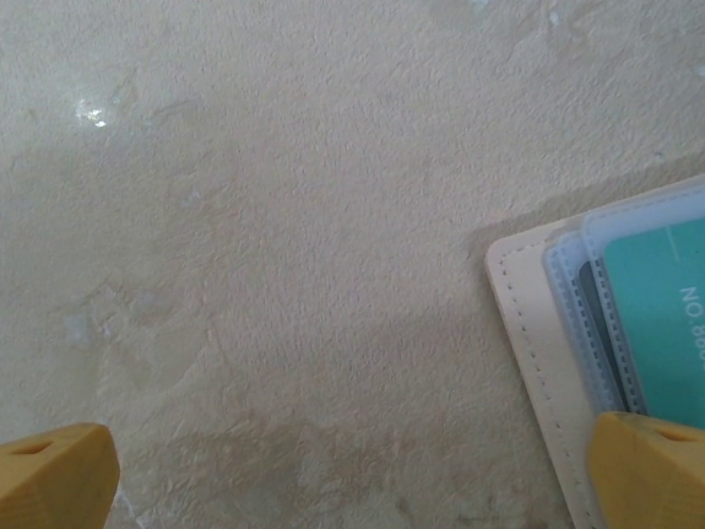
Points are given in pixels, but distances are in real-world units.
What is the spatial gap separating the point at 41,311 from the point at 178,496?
2.35 inches

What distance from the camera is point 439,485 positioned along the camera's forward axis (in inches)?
4.09

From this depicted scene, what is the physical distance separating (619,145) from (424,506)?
3.53 inches

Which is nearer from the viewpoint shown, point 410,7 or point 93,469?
point 93,469

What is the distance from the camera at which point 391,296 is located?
0.11m

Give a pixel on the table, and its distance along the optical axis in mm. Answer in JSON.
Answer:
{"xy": [262, 219], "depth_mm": 116}

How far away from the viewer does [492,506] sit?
0.10 meters

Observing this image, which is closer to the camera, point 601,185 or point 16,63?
point 601,185

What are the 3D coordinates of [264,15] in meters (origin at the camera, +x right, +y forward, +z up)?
(-0.023, 0.121, 0.064)

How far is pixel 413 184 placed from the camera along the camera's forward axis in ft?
0.36

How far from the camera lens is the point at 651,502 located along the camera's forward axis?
0.07m

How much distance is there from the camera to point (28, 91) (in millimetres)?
130

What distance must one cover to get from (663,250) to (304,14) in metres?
0.10

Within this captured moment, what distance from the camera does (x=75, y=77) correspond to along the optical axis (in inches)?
5.05

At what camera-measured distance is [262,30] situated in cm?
12.1

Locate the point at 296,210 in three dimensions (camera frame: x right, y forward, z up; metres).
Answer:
(-0.014, 0.115, 0.013)

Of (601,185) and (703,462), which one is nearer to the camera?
(703,462)

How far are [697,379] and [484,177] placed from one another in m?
0.06
